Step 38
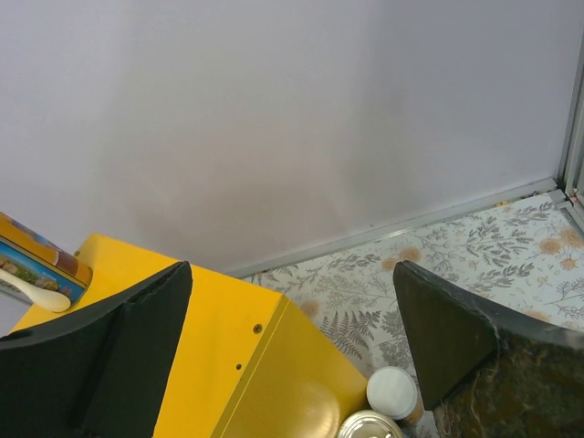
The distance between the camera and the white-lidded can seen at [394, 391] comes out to 47.2 cm.
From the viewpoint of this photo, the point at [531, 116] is 55.3 cm away.
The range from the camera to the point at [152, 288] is 11.0 cm.
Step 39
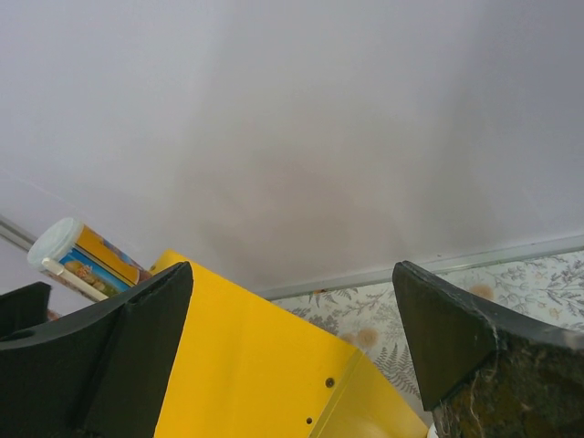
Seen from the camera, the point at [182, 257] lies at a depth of 49.8 cm.
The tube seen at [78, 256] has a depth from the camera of 36.6 cm.
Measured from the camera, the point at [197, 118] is 51.9 cm away.
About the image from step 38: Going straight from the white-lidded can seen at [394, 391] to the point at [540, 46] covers 49.9 cm.
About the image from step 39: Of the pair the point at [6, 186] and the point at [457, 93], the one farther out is the point at [6, 186].
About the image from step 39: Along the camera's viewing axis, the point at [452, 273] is 67.2 cm out.
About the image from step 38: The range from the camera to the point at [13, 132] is 53.5 cm.
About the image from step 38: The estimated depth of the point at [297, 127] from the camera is 55.1 cm.
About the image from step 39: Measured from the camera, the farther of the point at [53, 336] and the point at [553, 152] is the point at [553, 152].
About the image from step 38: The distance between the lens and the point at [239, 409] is 27.4 cm.
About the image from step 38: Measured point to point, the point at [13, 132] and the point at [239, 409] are 54.3 cm apart.
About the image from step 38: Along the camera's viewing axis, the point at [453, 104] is 53.2 cm out.
